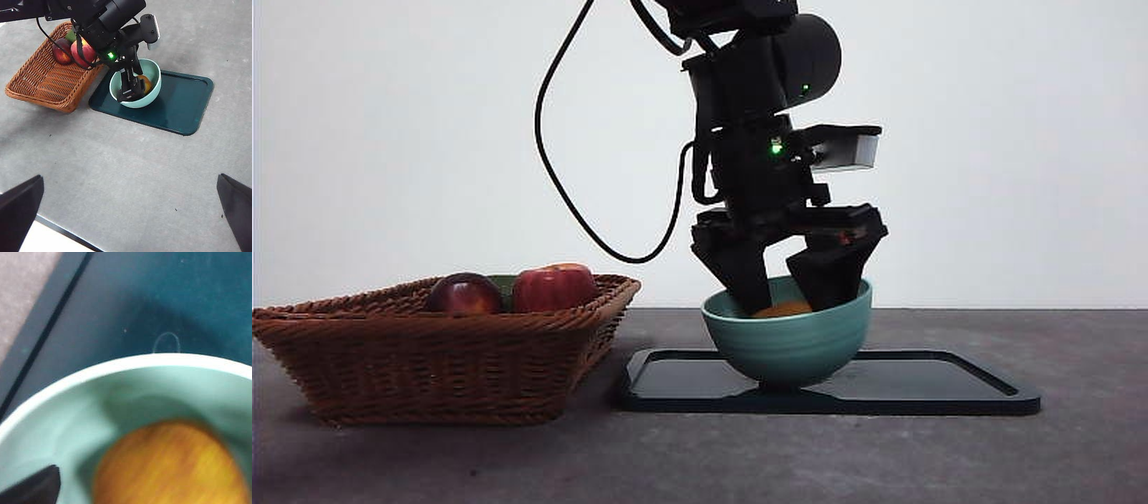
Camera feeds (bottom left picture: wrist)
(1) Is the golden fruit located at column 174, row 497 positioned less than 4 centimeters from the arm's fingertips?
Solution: yes
